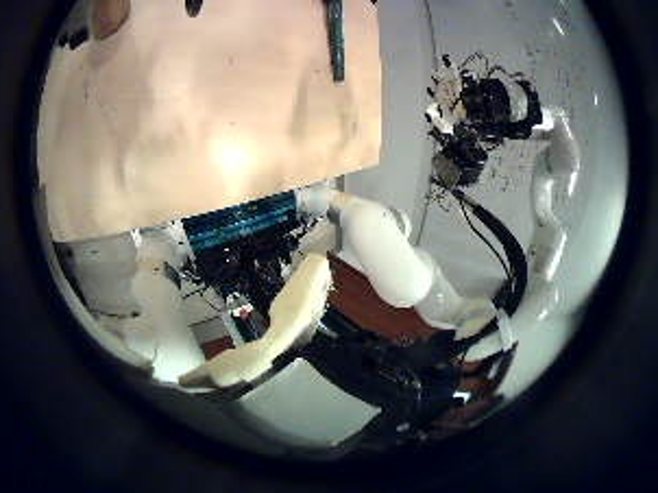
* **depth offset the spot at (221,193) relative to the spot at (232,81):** 13.0 centimetres
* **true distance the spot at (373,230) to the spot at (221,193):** 32.5 centimetres
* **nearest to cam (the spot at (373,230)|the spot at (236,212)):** the spot at (373,230)
